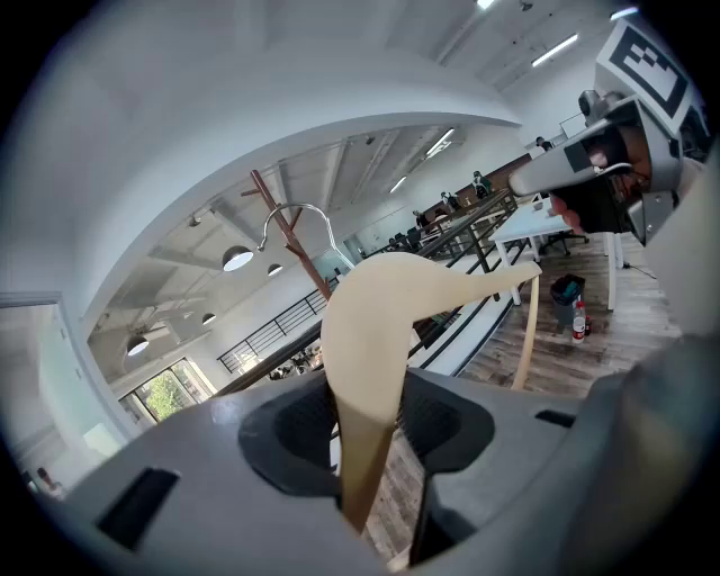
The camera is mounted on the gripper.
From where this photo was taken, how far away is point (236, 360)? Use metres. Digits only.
5.65
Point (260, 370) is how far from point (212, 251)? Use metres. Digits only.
5.14
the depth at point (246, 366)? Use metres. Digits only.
5.79
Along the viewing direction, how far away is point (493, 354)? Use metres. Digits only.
1.31
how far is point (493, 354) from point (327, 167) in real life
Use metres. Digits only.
5.41
